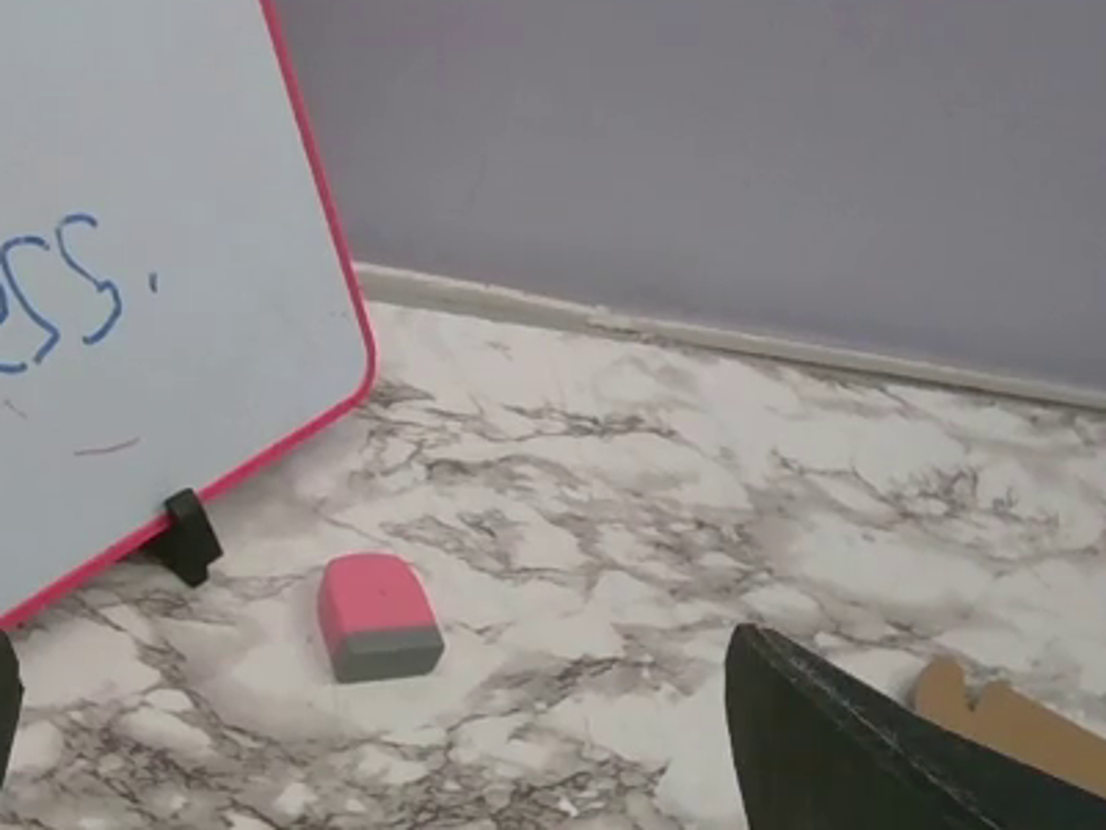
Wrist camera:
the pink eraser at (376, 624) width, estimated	4.6 cm.
